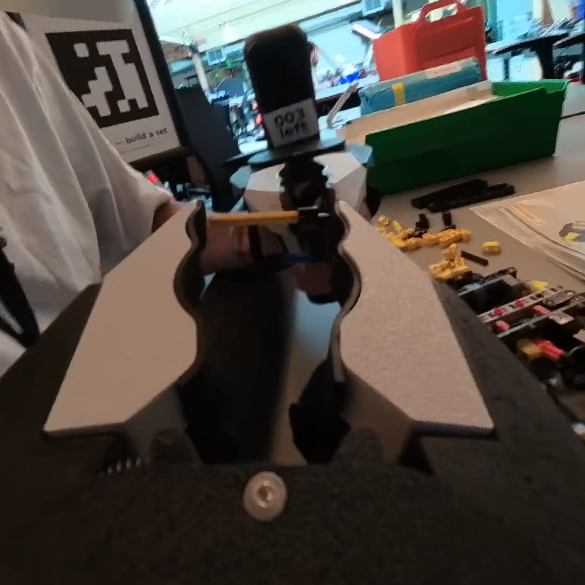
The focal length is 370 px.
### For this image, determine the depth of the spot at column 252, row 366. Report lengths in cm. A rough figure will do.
Approximately 28 centimeters.

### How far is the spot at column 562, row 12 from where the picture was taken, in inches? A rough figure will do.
Around 106 inches.

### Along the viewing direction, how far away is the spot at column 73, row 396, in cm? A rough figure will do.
Estimated at 7 centimeters.

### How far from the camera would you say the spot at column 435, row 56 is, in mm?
Looks like 1231 millimeters.

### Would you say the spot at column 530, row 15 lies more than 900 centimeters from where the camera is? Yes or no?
no

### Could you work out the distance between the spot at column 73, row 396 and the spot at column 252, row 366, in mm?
Close to 216 millimeters.

